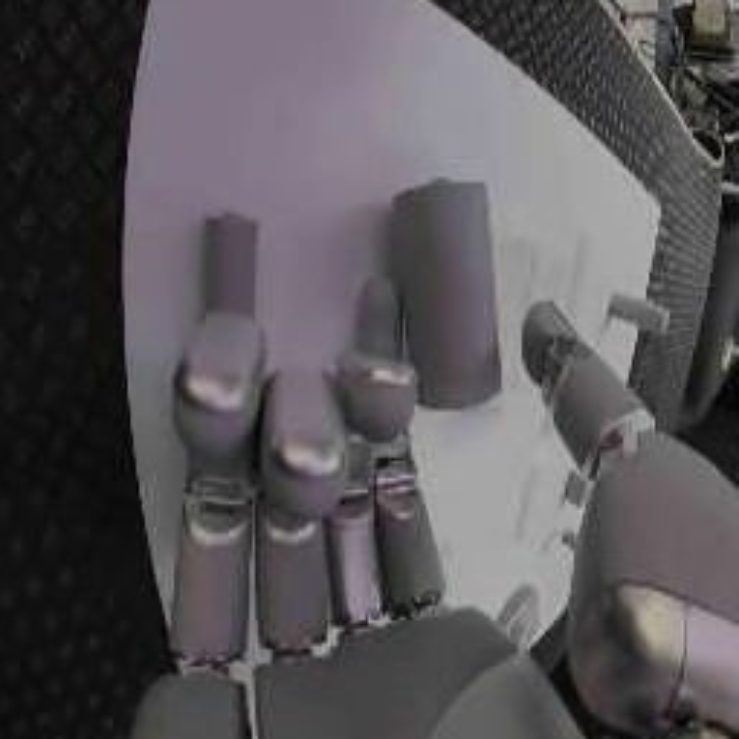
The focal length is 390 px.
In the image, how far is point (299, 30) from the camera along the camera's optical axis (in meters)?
0.10

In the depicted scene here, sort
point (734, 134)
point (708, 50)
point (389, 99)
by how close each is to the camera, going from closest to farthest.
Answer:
point (389, 99) < point (708, 50) < point (734, 134)

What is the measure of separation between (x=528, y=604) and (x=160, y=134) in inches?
12.90

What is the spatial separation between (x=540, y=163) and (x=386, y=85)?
9.5 cm

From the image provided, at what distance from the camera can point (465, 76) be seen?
138 millimetres

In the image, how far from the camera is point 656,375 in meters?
0.38

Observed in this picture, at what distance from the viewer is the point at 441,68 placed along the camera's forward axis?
132 mm

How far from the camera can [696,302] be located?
453 mm

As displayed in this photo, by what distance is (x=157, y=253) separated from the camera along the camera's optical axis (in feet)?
0.33

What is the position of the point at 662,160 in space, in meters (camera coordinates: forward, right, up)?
(0.269, 0.260, 0.160)

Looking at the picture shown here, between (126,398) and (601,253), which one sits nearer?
(126,398)

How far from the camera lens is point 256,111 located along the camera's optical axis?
0.10 meters

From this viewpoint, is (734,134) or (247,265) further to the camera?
(734,134)

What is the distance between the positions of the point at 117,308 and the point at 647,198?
0.36m

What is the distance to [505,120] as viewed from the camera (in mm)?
155

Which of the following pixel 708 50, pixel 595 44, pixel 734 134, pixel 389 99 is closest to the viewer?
pixel 389 99

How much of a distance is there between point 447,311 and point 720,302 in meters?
1.34

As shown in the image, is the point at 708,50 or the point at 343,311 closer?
the point at 343,311

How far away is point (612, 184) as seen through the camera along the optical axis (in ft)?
0.72

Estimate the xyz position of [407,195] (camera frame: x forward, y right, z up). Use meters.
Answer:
(0.121, 0.011, 0.045)

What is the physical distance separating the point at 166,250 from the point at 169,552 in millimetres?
78

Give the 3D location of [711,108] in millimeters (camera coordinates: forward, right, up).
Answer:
(852, 1101, 737)

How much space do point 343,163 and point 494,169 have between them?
74mm
